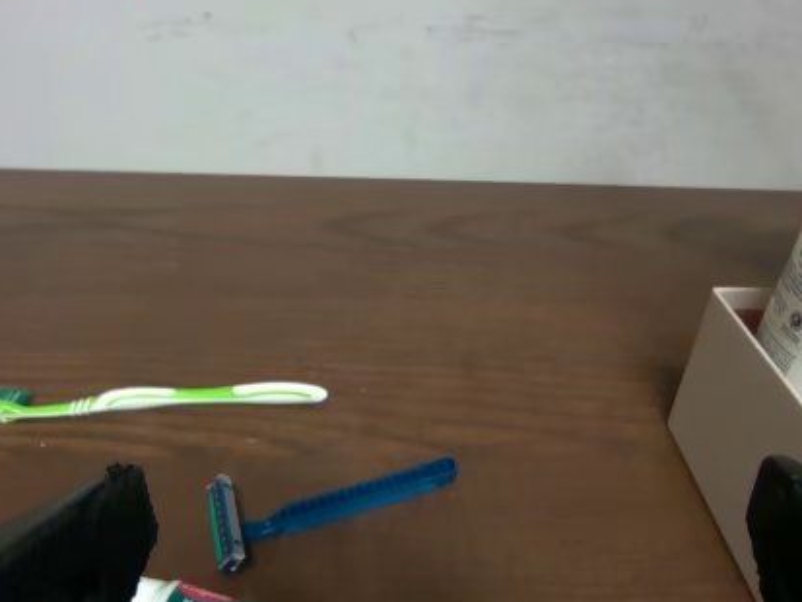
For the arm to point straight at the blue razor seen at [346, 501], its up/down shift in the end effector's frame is 15.2 cm down.
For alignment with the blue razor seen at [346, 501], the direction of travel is left.
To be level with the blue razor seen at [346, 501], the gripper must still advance 14.3 cm.
